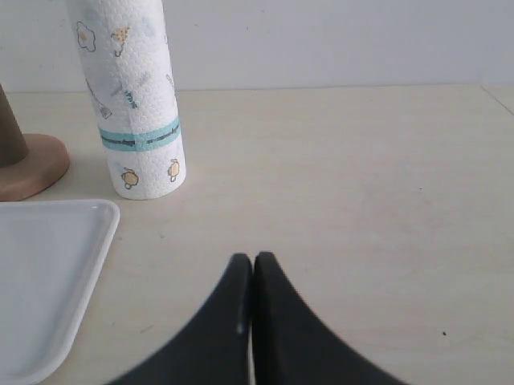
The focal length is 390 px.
Taken left-right from the claw, the brown tube at pixel (13, 146) is located 273 mm left.
In the wrist camera view, aligning the jaws with the roll at pixel (120, 34) takes a move of 110 mm left and 67 mm up.
The brown tube at pixel (13, 146) lies ahead of the gripper tips, along the gripper axis, by 342 mm.
Measured along the approach axis, the fingertips are short of the roll at pixel (120, 34) by 255 mm.
